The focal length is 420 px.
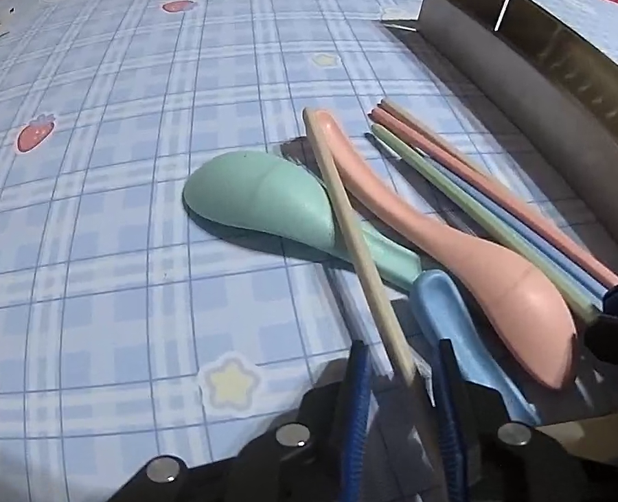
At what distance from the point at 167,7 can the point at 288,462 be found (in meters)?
0.329

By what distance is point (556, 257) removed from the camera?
0.468ft

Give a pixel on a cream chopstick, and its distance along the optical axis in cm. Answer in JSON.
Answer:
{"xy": [359, 238], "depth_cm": 13.9}

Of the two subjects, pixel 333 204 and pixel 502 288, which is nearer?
pixel 502 288

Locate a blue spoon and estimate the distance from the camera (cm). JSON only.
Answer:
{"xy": [455, 321], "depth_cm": 12.7}

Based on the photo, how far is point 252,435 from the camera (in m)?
0.117

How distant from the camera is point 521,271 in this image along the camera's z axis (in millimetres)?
128

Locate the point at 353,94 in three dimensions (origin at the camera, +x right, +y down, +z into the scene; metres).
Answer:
(0.021, -0.084, 0.217)

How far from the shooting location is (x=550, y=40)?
9.78 inches

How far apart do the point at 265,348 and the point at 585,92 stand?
0.268 m

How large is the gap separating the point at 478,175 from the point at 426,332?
0.267ft

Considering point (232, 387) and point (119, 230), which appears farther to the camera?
point (119, 230)

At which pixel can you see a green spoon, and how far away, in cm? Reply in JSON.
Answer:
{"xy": [256, 204], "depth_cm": 14.9}

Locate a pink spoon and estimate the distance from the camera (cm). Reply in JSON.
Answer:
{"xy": [510, 293], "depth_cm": 12.5}

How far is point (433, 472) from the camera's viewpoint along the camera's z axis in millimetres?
111

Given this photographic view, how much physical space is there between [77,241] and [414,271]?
0.436ft

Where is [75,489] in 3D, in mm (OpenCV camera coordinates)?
(-78, 72, 102)

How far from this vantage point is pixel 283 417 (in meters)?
0.121

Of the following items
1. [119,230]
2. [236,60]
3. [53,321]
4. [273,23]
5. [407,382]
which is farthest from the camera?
[273,23]

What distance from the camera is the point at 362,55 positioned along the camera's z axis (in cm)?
24.3

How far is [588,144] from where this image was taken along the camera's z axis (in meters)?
0.166
